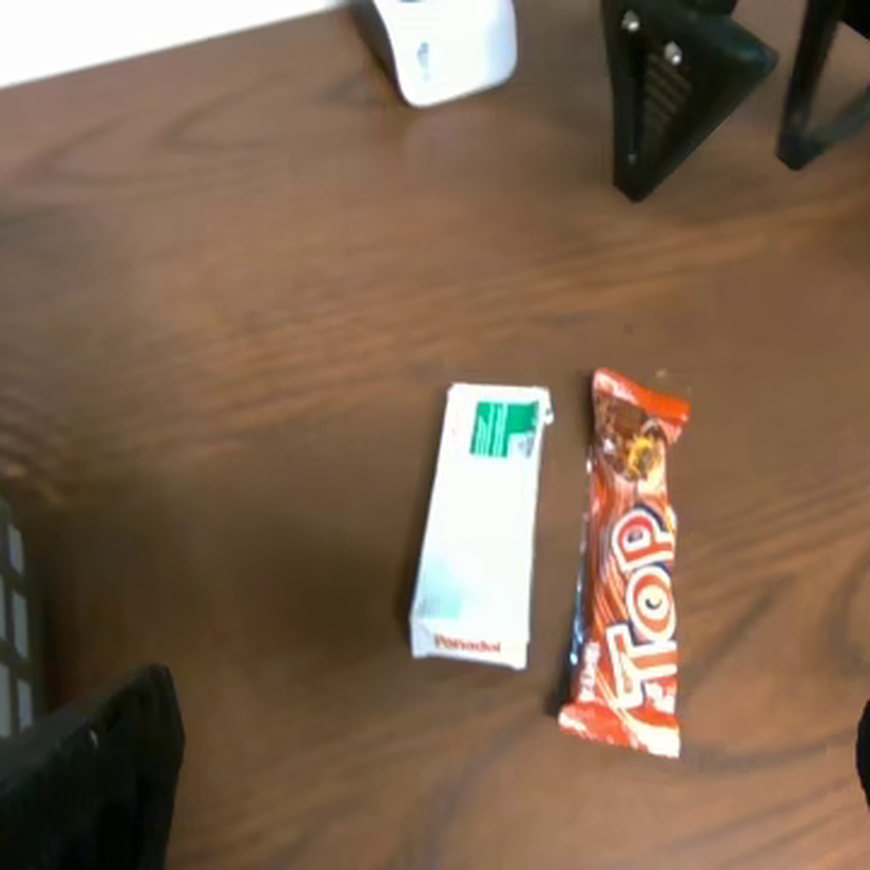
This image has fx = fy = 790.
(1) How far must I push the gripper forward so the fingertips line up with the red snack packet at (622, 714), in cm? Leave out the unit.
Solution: 17.6
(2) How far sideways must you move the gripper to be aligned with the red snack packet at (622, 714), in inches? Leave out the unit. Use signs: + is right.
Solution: +1.7
